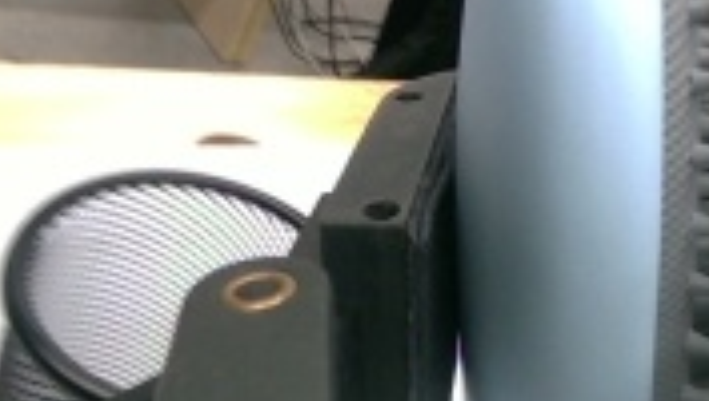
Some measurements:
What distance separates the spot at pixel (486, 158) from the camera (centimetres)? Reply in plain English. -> It's 7.7cm away.
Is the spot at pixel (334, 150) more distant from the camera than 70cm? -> No
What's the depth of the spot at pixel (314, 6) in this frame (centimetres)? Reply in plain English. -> About 178.6cm from the camera.
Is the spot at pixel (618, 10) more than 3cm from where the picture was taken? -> Yes
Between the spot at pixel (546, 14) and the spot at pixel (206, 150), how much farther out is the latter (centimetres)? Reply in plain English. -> Approximately 38.6cm.
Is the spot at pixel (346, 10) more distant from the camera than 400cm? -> No
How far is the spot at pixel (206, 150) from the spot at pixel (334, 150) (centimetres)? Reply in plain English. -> approx 7.3cm
